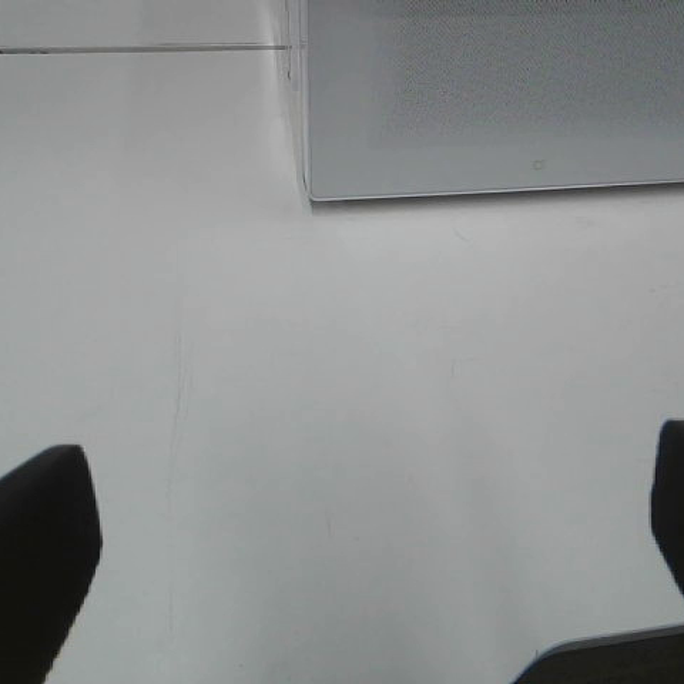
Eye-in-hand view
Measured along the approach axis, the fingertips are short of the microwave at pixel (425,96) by 15 inches.
